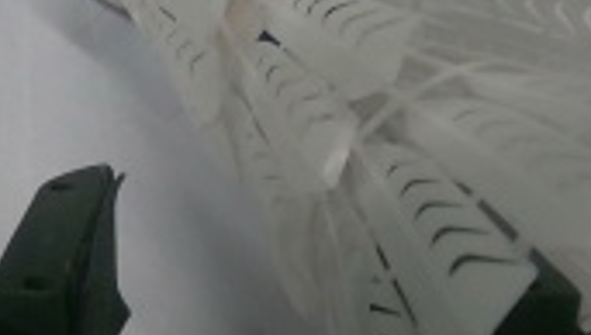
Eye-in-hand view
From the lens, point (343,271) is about 8.7 centimetres away.
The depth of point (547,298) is 7.6 centimetres.
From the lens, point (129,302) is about 12.7 centimetres away.
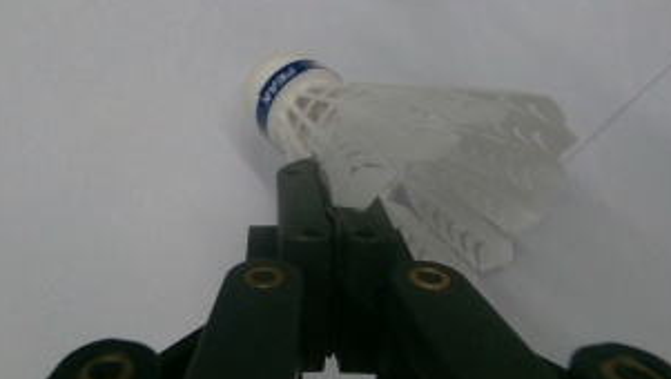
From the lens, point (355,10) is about 16.4 centimetres away.
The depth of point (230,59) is 16.1 centimetres.
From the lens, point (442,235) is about 11.8 centimetres away.
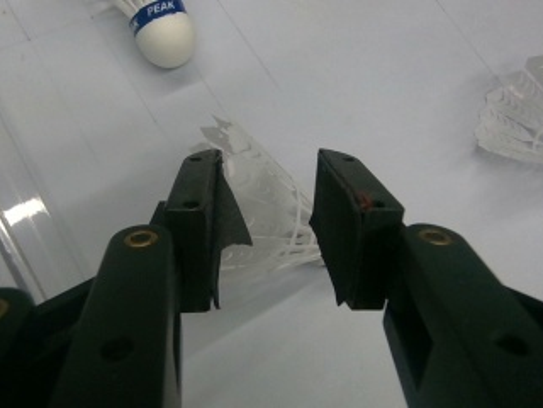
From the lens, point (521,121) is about 21.1 centimetres away.
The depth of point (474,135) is 20.4 centimetres.
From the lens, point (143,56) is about 17.1 centimetres away.
